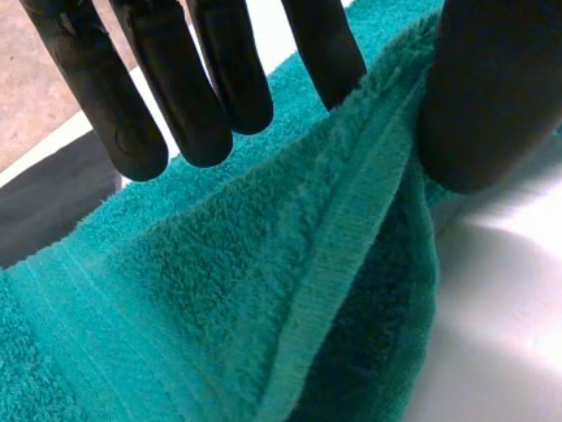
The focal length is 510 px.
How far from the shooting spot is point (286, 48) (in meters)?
0.332

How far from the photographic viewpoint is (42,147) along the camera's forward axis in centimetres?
54.9

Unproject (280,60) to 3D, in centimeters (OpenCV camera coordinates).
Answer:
(0.0, -9.6, 32.2)

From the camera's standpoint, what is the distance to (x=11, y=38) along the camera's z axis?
54.0 centimetres

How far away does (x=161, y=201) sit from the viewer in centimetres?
21.2

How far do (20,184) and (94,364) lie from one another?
25.5 centimetres

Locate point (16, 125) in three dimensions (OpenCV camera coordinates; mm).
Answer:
(-294, -95, 561)

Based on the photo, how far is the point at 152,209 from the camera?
0.694 ft

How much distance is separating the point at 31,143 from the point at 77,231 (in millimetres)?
404

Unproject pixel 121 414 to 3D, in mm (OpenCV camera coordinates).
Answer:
(-43, 55, 142)

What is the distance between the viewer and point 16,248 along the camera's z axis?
268 millimetres

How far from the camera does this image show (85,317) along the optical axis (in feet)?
0.573

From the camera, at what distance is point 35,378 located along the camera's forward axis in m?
0.165

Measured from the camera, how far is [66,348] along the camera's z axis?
0.556 ft
